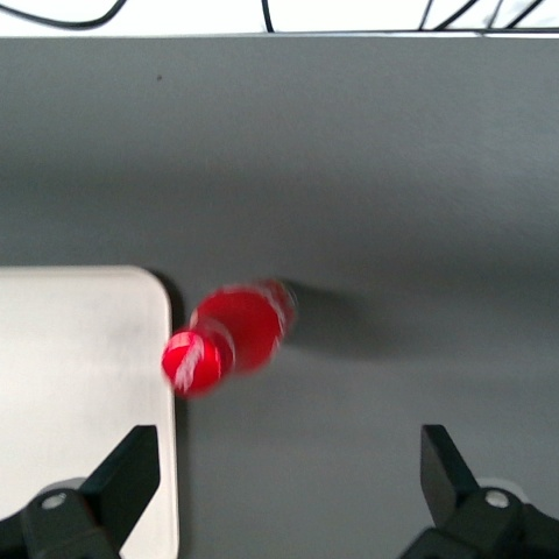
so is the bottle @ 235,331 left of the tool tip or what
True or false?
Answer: True.
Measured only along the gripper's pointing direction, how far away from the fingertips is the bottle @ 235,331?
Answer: 74 millimeters.
